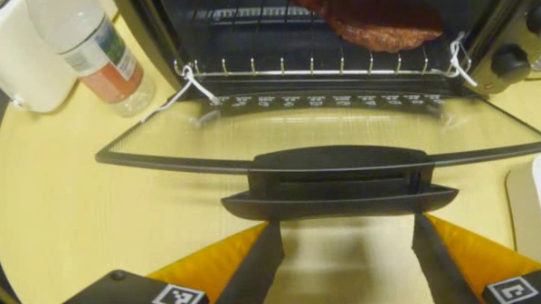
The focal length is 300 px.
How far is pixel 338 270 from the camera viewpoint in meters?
0.202

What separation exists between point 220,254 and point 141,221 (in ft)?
0.496

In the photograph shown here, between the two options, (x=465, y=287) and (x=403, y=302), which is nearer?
(x=465, y=287)

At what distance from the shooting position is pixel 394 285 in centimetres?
18.9

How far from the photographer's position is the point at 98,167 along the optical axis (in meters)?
0.267

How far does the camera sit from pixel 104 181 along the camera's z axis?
260 millimetres

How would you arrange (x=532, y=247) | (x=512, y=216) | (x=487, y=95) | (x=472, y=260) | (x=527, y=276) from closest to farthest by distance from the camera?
(x=527, y=276), (x=472, y=260), (x=532, y=247), (x=512, y=216), (x=487, y=95)

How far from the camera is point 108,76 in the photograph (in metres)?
0.228

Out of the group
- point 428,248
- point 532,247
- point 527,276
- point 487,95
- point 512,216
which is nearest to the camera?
point 527,276

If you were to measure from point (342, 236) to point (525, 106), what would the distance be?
24.5cm

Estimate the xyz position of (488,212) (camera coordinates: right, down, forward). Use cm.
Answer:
(17.9, 7.0, 19.2)

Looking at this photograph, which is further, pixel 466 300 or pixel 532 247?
pixel 532 247

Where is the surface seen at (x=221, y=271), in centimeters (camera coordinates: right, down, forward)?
(-2.2, 5.6, 10.9)

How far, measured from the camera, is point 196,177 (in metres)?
0.245

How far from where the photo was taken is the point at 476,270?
0.265ft

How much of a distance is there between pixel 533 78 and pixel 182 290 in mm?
383

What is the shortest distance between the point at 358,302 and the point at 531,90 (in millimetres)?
308

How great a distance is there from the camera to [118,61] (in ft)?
0.748

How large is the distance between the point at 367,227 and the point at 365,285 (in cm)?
5.4

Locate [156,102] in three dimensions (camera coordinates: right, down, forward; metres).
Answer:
(-0.124, -0.052, 0.288)

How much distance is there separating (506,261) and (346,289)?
140mm

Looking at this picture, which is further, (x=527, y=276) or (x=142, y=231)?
(x=142, y=231)

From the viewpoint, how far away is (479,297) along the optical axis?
0.215ft
